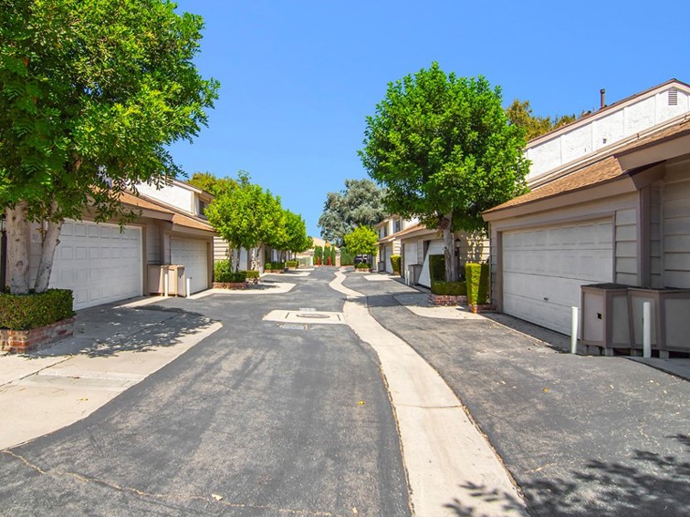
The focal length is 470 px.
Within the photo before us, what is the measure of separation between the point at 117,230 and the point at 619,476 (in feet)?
48.1

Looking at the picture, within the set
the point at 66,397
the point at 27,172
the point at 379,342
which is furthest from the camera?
the point at 379,342

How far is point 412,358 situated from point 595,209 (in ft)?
14.5

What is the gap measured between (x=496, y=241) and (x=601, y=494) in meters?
11.3

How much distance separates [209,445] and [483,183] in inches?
476

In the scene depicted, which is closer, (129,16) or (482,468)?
(482,468)

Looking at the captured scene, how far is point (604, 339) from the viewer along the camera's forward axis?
7526 mm

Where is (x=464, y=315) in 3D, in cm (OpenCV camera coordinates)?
(340, 161, 1379)

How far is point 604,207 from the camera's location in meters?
8.70

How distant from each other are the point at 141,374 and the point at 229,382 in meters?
1.31

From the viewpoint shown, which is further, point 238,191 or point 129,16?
point 238,191

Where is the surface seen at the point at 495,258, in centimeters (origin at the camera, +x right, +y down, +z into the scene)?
(450, -2, 1447)

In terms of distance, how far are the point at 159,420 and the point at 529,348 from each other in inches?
256

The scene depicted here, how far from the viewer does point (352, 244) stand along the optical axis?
57197 mm

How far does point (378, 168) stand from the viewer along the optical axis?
1638 cm

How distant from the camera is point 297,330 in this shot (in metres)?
11.1

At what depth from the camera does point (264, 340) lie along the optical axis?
31.1 ft

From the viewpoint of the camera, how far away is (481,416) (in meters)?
5.44

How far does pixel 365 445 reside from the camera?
4.66 m

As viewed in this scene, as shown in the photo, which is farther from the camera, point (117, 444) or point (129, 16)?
point (129, 16)

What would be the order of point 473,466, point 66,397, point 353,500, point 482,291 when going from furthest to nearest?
point 482,291 > point 66,397 > point 473,466 > point 353,500

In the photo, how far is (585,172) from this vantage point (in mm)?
11626

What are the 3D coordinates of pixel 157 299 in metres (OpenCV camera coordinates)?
(-6.80, 1.47, 16.56)
